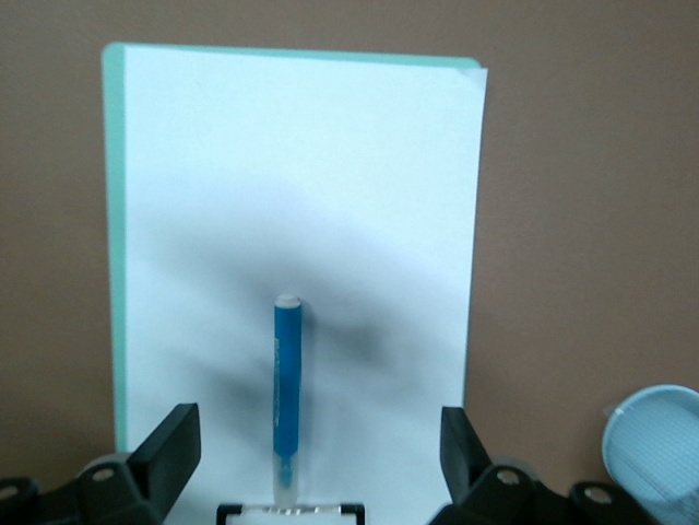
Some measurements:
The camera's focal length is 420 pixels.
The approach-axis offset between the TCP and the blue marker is ninety-two millimetres.
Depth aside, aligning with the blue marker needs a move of twenty-seven millimetres left and twenty-five millimetres up.
